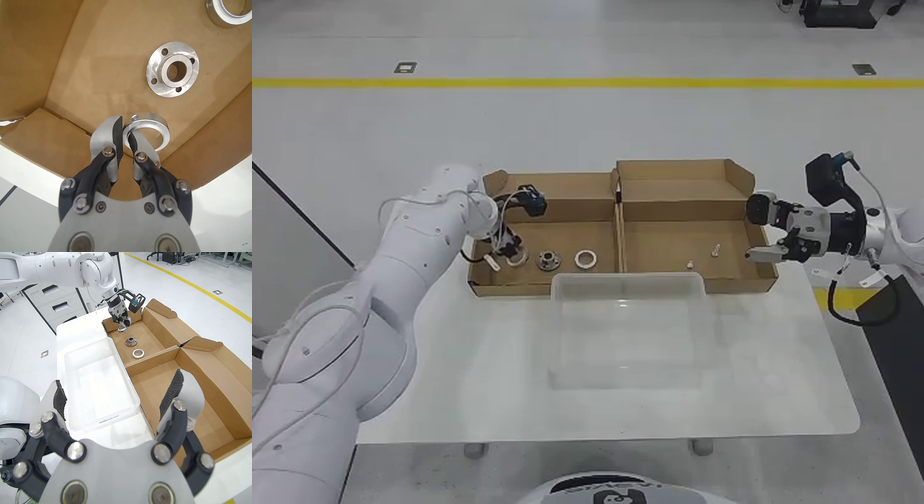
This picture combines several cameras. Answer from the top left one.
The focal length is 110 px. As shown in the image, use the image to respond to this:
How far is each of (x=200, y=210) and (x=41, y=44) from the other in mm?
412

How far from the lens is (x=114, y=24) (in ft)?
0.373

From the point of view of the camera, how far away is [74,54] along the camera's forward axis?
129 mm

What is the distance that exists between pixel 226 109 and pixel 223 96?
0.054 ft

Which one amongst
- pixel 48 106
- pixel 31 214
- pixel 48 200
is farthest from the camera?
pixel 31 214

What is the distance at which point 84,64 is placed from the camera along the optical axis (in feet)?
0.437

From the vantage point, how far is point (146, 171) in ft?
0.258

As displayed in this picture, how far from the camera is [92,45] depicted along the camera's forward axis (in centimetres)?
12.4

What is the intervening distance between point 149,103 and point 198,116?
68 mm

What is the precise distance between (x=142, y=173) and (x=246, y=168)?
0.225 meters

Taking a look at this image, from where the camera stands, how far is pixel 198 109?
0.478 feet

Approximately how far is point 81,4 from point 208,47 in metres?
0.138

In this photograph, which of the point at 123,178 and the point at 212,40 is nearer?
the point at 212,40

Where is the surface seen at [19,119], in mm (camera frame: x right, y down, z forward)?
(-139, -9, 140)

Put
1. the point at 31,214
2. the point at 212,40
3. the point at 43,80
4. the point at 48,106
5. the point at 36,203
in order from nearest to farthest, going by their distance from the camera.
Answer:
the point at 212,40, the point at 43,80, the point at 48,106, the point at 31,214, the point at 36,203

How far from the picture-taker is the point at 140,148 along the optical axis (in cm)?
9.8

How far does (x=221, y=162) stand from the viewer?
4.46 inches

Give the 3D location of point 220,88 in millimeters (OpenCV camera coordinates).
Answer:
(113, -45, 132)

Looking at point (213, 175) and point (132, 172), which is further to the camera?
point (132, 172)

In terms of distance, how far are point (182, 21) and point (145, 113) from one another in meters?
0.098

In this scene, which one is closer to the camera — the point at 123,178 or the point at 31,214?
the point at 123,178

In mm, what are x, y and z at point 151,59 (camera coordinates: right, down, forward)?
(27, -70, 120)

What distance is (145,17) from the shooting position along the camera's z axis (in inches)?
4.29
